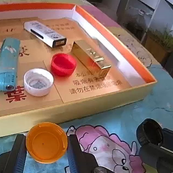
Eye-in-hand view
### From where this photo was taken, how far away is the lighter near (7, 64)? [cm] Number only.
16.7

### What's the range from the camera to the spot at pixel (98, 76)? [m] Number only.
0.215

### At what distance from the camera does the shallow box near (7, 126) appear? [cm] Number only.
11.7

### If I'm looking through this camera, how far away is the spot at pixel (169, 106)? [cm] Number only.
23.0

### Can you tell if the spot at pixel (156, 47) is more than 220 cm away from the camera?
no

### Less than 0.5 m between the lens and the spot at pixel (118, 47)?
yes

